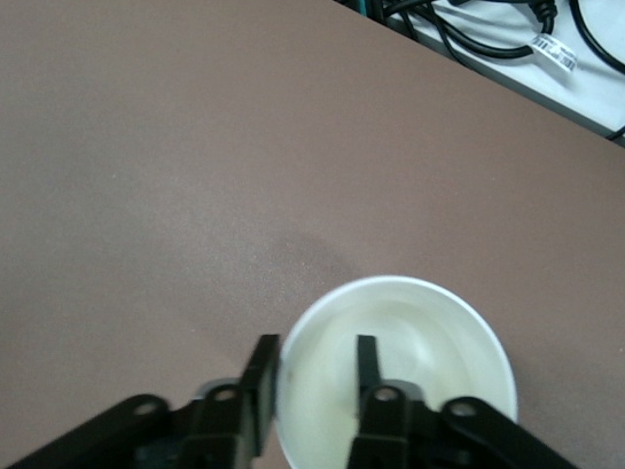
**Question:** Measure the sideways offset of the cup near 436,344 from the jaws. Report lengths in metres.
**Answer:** right 0.047 metres

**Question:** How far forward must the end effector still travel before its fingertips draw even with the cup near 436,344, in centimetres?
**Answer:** 1.4 centimetres

